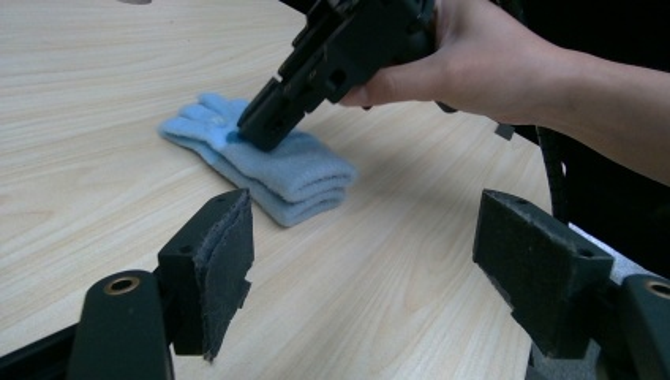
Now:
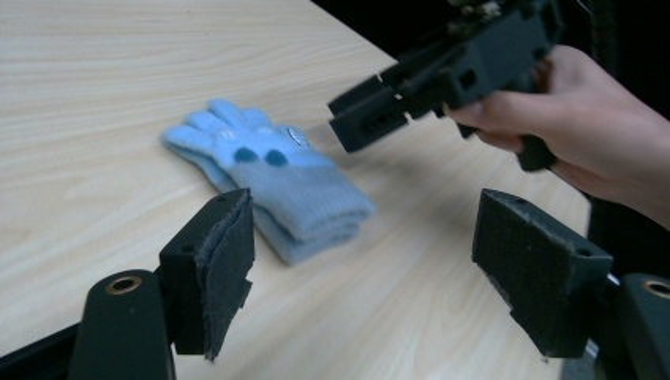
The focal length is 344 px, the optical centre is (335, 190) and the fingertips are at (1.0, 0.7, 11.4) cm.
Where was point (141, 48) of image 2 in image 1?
[132, 56]
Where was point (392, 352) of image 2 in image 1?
[383, 293]
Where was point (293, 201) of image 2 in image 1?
[281, 169]
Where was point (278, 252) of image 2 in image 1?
[273, 216]
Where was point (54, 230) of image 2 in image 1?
[73, 209]
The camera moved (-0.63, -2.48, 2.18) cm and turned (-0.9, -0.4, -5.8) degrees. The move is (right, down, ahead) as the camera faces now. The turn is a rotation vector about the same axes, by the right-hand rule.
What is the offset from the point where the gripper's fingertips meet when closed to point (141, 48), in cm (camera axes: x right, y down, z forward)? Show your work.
In image 1: (132, 56)
Lens distortion: small
With the camera's turn undone = (132, 56) rotated by (0.9, 0.4, 5.8) degrees = (149, 30)
Shift in y = 30 - 48 = -18 px
Pixels from centre = 30 - 190 = -160 px
Depth = (focal length * move down - pixels from centre * move ahead) / shift = (344 * (-2.48) - (-160) * 2.18) / (-18) = (-853.12 - (-348.8)) / (-18) = -504.32 / (-18) = 28.0 cm
Right of the camera ≈ -15.9 cm
Down from the camera ≈ -11.7 cm
From the fingertips = (right, down, depth) - fingertips = (-15.9, -11.7, 28.0) - (1.0, 0.7, 11.4) = (-16.9, -12.4, 16.6) cm
Between the fingers? no
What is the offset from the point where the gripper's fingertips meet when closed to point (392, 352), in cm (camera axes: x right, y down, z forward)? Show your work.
In image 1: (383, 293)
Lens distortion: small
With the camera's turn undone = (383, 293) rotated by (0.9, 0.4, 5.8) degrees = (375, 292)
Shift in y = 292 - 352 = -60 px
Pixels from centre = 292 - 190 = 102 px
Depth = (focal length * move down - pixels from centre * move ahead) / shift = (344 * (-2.48) - 102 * 2.18) / (-60) = (-853.12 - 222.36) / (-60) = -1075.48 / (-60) = 17.9 cm
Right of the camera = (x - centre x) * depth / focal length = (392 - 335) * 17.9 / 344 = 3.0 cm
Down from the camera = (y - centre y) * depth / focal length = (352 - 190) * 17.9 / 344 = 8.4 cm
From the fingertips = (right, down, depth) - fingertips = (3.0, 8.4, 17.9) - (1.0, 0.7, 11.4) = (2.0, 7.7, 6.5) cm
Between the fingers? no
